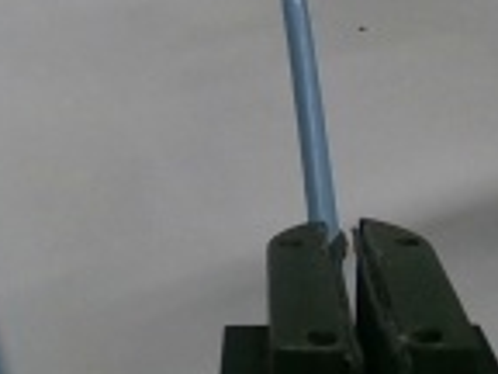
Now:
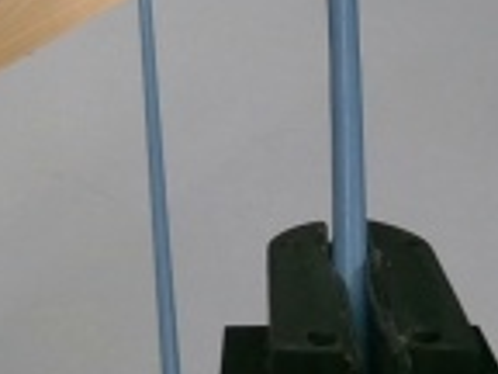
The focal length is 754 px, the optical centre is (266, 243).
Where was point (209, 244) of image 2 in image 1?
out of view
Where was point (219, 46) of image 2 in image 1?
out of view
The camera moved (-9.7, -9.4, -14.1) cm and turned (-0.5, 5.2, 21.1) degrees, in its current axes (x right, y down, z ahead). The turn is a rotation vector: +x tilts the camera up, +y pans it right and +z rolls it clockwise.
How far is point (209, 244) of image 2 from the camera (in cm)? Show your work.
Match in image 1: out of view, so can't triangulate
Depth ~ 39.5 cm
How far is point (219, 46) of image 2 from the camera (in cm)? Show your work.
Match in image 1: out of view, so can't triangulate
Depth ~ 48.4 cm
